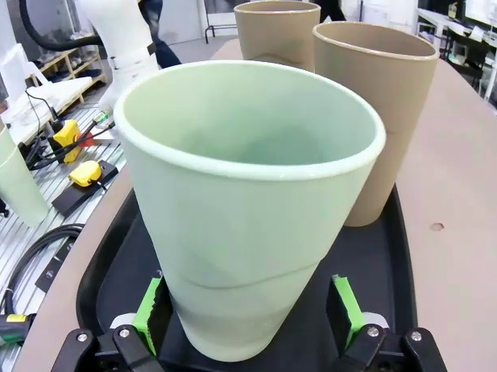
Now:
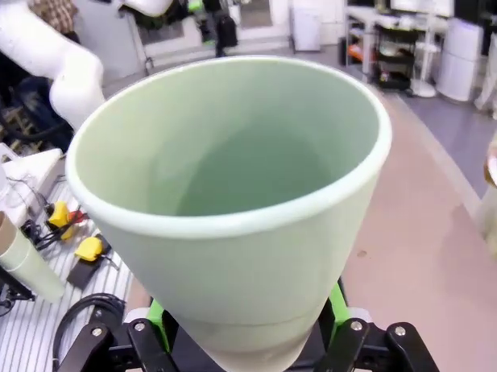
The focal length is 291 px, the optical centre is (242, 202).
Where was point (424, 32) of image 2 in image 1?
[495, 49]
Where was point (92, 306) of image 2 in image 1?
[67, 237]
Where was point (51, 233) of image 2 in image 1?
[53, 153]
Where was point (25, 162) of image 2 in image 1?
[54, 86]
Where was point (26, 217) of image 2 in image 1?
[35, 135]
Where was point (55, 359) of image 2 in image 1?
[8, 289]
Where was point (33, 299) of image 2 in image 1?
[6, 215]
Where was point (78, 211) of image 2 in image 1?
[88, 132]
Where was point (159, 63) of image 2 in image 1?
[221, 33]
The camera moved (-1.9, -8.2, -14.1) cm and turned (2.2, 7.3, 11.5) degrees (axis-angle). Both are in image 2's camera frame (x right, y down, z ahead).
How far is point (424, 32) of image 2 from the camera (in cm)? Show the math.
Same point in image 1: (495, 49)
Lens distortion: too large to triangulate
Estimated depth: about 204.0 cm
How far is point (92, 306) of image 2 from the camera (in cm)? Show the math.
Same point in image 1: (67, 237)
Lens distortion: too large to triangulate
Estimated depth: about 55.3 cm
